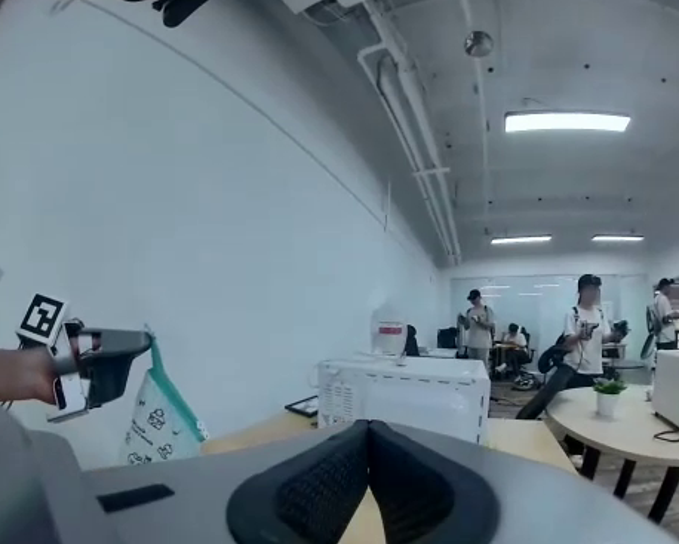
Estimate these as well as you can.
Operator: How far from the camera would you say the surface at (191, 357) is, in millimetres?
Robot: 678mm
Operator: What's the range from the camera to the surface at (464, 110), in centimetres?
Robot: 227.3cm
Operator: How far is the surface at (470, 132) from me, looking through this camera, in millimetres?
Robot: 2587mm
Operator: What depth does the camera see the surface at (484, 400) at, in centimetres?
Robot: 35.7cm
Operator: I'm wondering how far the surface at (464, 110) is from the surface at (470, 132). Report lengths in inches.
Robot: 16.3in
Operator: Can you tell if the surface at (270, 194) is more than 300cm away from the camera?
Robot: no
